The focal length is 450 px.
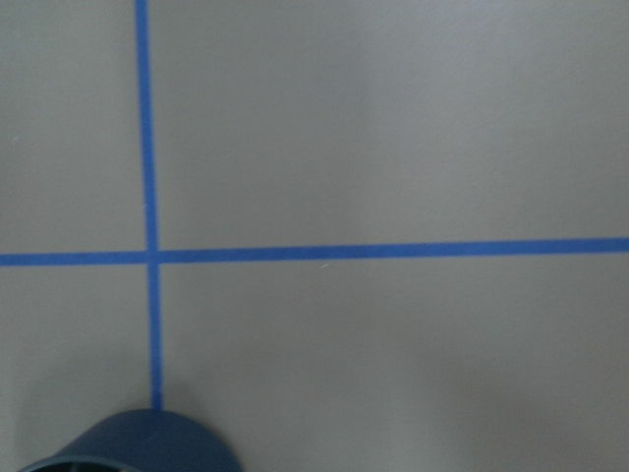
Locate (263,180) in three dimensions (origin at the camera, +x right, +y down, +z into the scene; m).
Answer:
(-0.037, -0.040, 0.334)

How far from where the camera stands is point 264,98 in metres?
0.331

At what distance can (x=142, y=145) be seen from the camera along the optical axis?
34.5 centimetres

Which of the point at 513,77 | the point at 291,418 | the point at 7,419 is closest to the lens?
the point at 513,77

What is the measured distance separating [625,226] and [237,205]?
0.269 metres

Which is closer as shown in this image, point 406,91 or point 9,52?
point 406,91

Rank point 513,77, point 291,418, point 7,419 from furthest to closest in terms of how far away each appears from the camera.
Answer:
point 7,419 > point 291,418 > point 513,77

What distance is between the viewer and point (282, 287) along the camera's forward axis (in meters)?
0.337

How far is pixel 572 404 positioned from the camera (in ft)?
1.028

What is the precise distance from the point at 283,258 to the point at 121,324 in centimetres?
14.0

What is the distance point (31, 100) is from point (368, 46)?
263mm

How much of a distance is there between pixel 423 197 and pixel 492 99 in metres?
0.081

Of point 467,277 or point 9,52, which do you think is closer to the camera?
point 467,277

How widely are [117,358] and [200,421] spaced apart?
0.268 ft

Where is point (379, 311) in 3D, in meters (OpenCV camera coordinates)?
(0.047, 0.056, 0.328)

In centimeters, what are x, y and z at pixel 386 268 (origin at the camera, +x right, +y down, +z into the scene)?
(5.2, 2.5, 32.6)

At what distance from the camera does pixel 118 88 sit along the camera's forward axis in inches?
13.56

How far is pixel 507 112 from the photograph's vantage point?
0.310m

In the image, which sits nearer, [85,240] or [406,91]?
[406,91]

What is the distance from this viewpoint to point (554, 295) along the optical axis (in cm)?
31.2

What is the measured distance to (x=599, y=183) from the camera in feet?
0.999

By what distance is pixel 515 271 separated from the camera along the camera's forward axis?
0.314 m

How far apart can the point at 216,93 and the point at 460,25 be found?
17.9 centimetres
